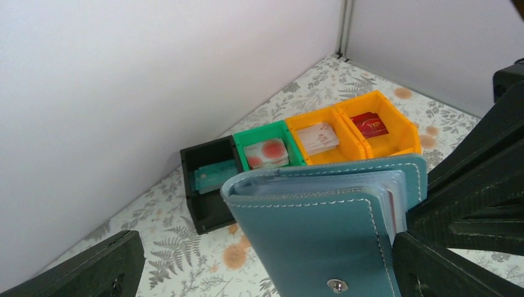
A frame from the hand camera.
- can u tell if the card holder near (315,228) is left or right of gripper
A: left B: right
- B
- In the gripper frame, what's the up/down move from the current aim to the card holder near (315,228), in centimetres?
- 0.4 centimetres up
